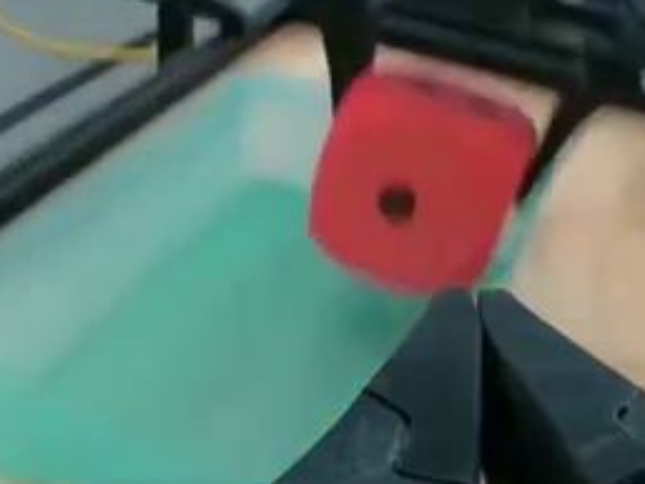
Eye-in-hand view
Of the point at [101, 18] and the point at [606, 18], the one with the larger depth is the point at [101, 18].
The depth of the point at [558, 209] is 494 mm.
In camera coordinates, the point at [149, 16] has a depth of 2864 mm.
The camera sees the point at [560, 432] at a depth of 68 mm.
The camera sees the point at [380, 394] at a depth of 77 mm.
